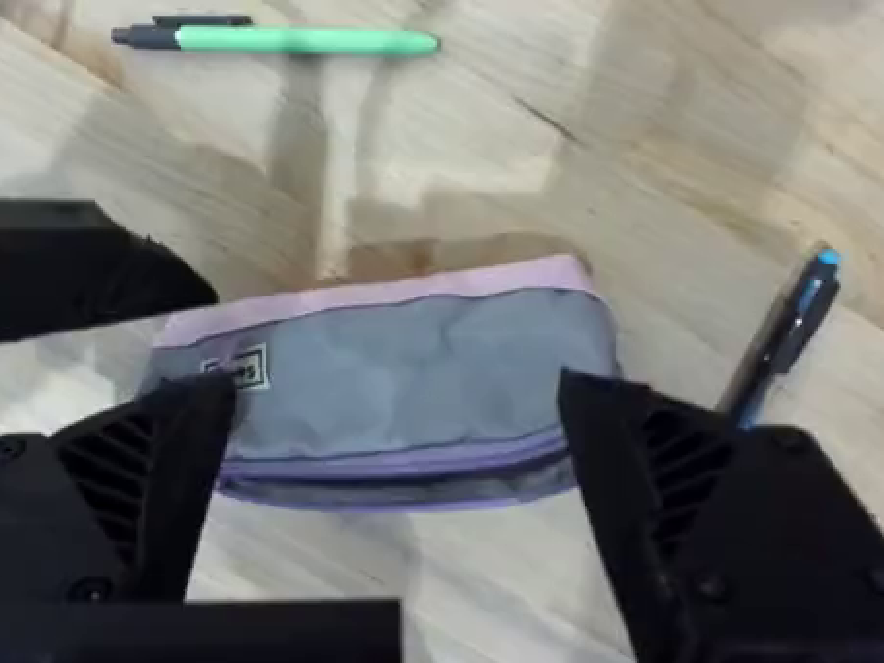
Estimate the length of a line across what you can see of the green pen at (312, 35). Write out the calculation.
Actual span ~ 14.6 cm
Endpoints: (111, 31), (438, 39)
Apparent span = sqrt((438 - 111)**2 + (39 - 31)**2) = 327 px
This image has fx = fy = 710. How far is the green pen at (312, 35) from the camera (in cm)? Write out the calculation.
Depth = focal length * actual span / apparent span = 710 * 14.6 / 327 = 31.7 cm
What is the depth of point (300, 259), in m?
0.350
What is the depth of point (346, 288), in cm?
33.4
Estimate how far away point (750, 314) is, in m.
0.315
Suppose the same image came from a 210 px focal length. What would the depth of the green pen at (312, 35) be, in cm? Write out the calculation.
Depth = focal length * actual span / apparent span = 210 * 14.6 / 327 = 9.4 cm
